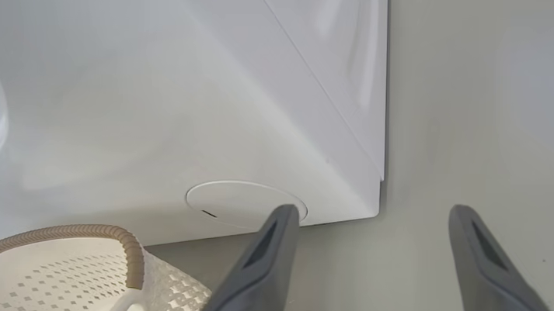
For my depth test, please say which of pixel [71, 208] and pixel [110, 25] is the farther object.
pixel [71, 208]
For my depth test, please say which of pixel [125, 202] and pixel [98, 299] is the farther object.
pixel [98, 299]
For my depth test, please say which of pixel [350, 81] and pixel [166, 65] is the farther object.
pixel [350, 81]
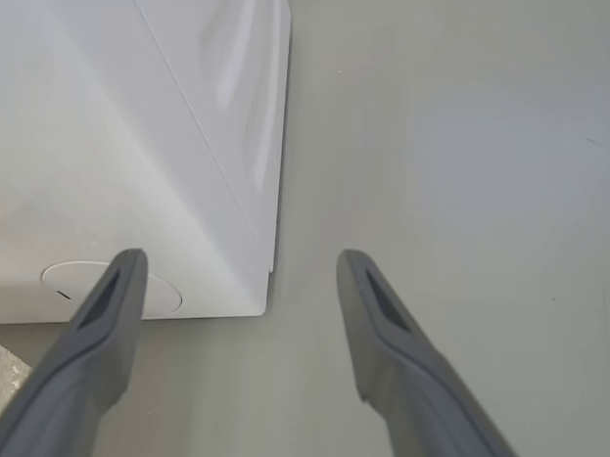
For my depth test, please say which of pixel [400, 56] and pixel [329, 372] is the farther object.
pixel [400, 56]
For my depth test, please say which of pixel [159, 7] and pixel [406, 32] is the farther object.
pixel [406, 32]
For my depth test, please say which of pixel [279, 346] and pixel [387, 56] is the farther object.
pixel [387, 56]
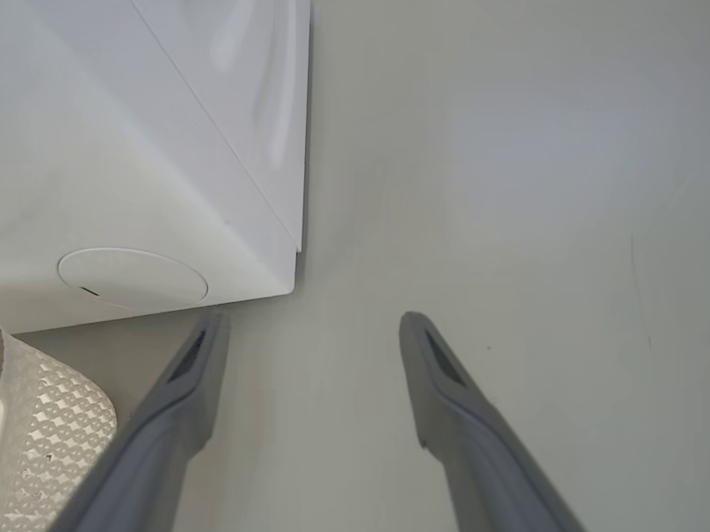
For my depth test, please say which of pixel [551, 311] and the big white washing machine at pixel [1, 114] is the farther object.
pixel [551, 311]
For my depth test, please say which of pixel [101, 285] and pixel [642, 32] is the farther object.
pixel [642, 32]
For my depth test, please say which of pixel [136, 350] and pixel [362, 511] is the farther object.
pixel [136, 350]
